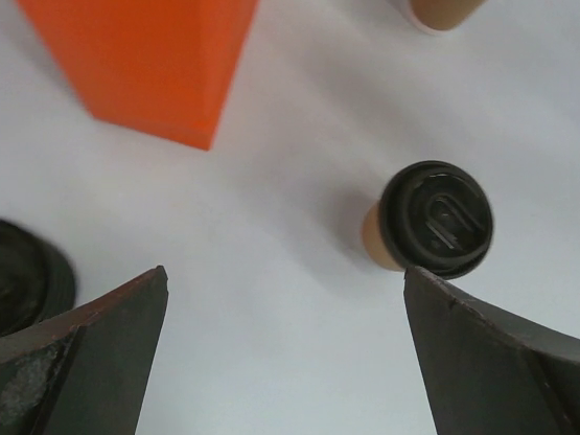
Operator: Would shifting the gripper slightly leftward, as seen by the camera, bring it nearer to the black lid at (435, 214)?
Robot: no
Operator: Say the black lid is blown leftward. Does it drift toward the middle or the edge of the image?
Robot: the middle
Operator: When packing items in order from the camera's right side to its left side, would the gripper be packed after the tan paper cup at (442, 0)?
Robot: yes
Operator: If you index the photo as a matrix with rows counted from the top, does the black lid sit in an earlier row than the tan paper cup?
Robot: no
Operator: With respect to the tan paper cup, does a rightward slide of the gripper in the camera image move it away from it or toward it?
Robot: toward it
